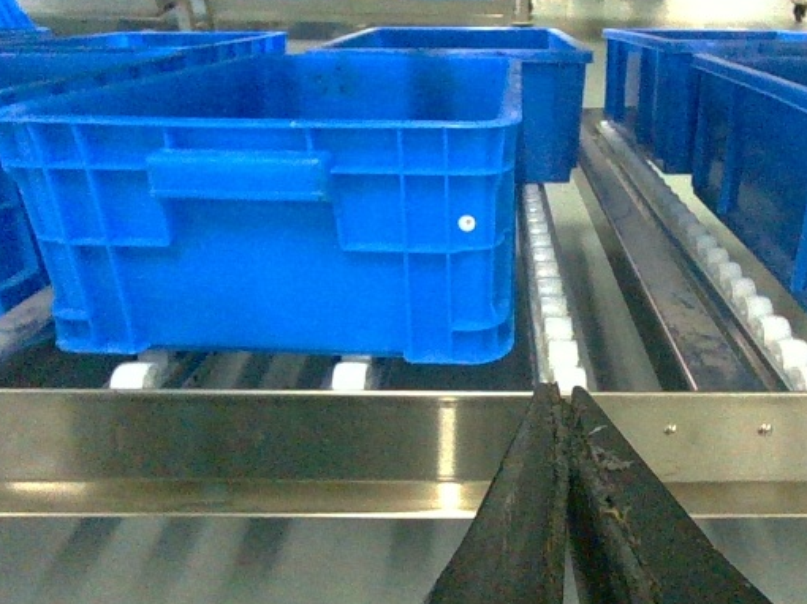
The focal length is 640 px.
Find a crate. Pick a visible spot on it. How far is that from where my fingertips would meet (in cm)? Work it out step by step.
Where the fingertips would meet: pixel (552, 414), depth ≈ 10.1 cm
Crate: pixel (282, 200), depth ≈ 36.0 cm
Forward = object depth - fingertip depth = 36.0 - 10.1 = 25.9 cm
Right of the fingertips ≈ -13.0 cm
Down from the fingertips ≈ -6.3 cm
Total distance = sqrt(forward^2 + right^2 + down^2) = sqrt(25.9^2 + (-13.0)^2 + (-6.3)^2) = 29.7 cm
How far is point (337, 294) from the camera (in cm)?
40.6
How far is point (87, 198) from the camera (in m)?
0.382
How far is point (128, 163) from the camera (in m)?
0.370
